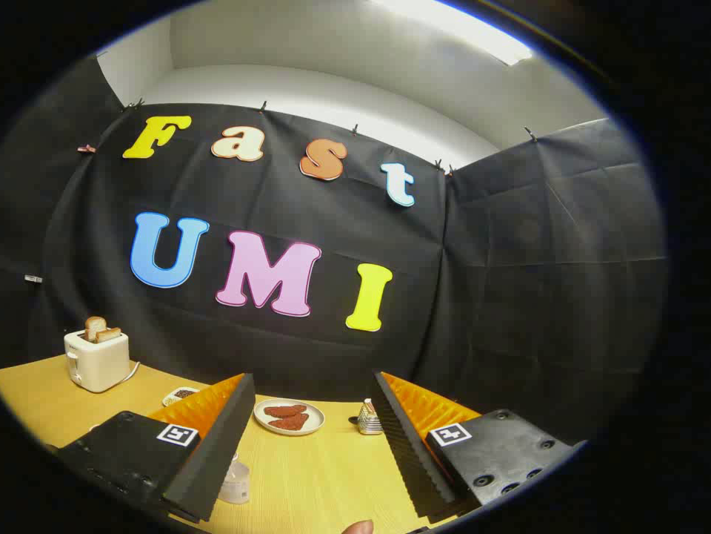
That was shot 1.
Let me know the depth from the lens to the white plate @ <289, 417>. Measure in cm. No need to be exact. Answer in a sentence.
The z-distance from the camera to the white plate @ <289, 417> is 51 cm.

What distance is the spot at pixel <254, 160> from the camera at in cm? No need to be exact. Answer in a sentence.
Along the camera's viewing axis, the spot at pixel <254, 160> is 85 cm out.

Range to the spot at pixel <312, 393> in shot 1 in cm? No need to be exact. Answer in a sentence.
The camera sees the spot at pixel <312, 393> in shot 1 at a depth of 80 cm.

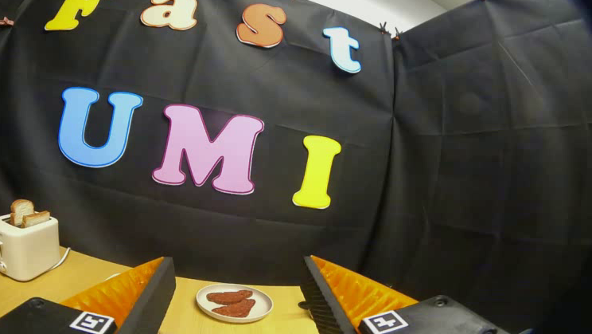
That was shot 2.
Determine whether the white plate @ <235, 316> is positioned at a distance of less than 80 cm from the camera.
yes

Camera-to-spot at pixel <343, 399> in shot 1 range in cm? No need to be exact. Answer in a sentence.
The spot at pixel <343, 399> in shot 1 is at a depth of 84 cm.

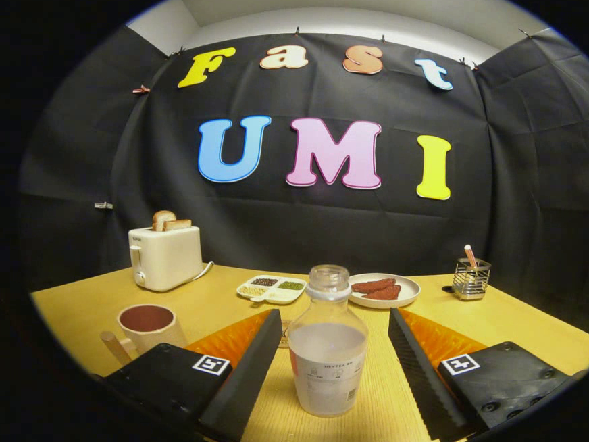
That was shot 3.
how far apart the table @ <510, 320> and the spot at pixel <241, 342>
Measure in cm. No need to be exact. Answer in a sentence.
The straight-line distance between the table @ <510, 320> and the spot at pixel <241, 342> is 48 cm.

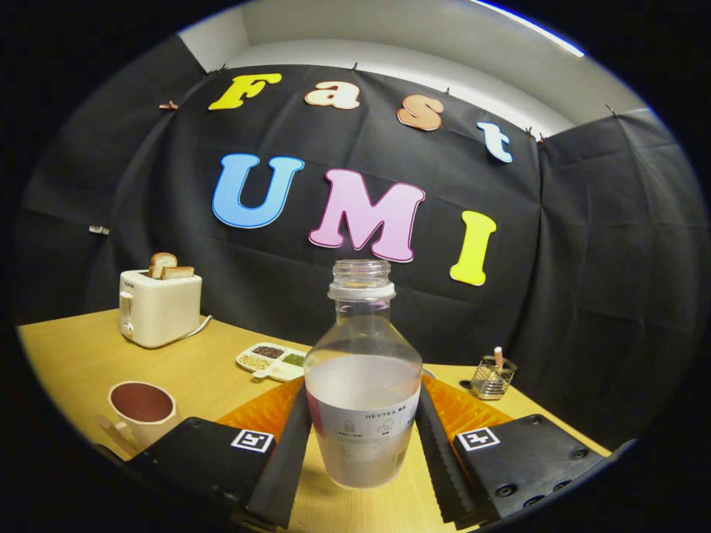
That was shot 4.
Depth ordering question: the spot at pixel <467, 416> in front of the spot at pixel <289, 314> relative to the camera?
yes

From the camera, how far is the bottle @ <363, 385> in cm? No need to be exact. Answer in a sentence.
From the viewpoint of this photo, the bottle @ <363, 385> is 9 cm away.

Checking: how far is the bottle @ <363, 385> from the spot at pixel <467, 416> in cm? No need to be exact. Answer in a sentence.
distance from the bottle @ <363, 385> to the spot at pixel <467, 416> is roughly 5 cm

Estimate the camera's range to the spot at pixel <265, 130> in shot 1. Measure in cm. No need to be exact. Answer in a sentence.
The depth of the spot at pixel <265, 130> in shot 1 is 89 cm.

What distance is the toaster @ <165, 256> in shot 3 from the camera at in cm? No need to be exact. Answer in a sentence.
The toaster @ <165, 256> in shot 3 is at a depth of 50 cm.

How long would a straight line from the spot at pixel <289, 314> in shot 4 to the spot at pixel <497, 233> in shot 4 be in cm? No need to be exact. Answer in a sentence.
The spot at pixel <289, 314> in shot 4 and the spot at pixel <497, 233> in shot 4 sit about 82 cm from each other.

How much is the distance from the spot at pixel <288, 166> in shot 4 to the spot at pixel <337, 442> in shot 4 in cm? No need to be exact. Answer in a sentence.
The actual distance between the spot at pixel <288, 166> in shot 4 and the spot at pixel <337, 442> in shot 4 is close to 86 cm.

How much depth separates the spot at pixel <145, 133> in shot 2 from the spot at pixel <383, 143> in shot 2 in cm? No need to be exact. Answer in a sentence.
The offset in depth of the spot at pixel <383, 143> in shot 2 relative to the spot at pixel <145, 133> in shot 2 is 32 cm.

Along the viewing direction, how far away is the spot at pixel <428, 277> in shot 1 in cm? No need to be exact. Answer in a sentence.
By my estimate, the spot at pixel <428, 277> in shot 1 is 106 cm from the camera.

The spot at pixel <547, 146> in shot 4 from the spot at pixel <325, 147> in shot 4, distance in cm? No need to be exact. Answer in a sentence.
The segment joining the spot at pixel <547, 146> in shot 4 and the spot at pixel <325, 147> in shot 4 has a length of 113 cm.

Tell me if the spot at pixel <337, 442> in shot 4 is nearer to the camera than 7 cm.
no

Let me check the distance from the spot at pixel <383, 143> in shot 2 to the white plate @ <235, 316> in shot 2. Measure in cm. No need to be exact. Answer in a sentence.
Measured point to point, the spot at pixel <383, 143> in shot 2 and the white plate @ <235, 316> in shot 2 are 90 cm apart.

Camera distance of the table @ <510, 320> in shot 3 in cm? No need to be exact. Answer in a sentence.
The z-distance from the camera to the table @ <510, 320> in shot 3 is 23 cm.

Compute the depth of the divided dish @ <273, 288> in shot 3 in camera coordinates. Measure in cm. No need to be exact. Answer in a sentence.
The range from the camera to the divided dish @ <273, 288> in shot 3 is 48 cm.

